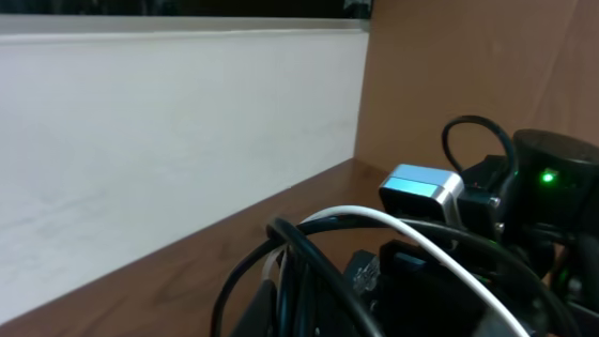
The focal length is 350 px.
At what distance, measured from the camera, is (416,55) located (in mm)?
842

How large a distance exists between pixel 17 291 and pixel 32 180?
0.524ft

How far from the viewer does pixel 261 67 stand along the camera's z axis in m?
0.663

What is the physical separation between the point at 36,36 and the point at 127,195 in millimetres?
241

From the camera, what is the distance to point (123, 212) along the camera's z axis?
53.7cm

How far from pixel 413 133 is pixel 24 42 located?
798mm

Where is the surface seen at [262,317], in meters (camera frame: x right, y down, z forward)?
(-0.008, 0.031, 0.070)

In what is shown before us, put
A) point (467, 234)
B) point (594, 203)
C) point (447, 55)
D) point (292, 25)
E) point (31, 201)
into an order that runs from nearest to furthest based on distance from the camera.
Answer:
point (467, 234), point (594, 203), point (31, 201), point (292, 25), point (447, 55)

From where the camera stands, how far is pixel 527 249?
23.7cm

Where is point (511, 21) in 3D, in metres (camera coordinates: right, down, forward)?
(0.423, -0.292, 0.701)

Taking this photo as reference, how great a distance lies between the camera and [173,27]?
524 millimetres

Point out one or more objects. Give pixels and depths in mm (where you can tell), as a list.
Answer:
- white wall (109, 143): 488 mm
- white cord (378, 214)

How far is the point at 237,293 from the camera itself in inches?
21.23

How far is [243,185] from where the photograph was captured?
28.67 inches

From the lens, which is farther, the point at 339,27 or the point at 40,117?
the point at 339,27

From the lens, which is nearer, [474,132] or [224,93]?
[224,93]

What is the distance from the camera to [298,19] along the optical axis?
2.542ft
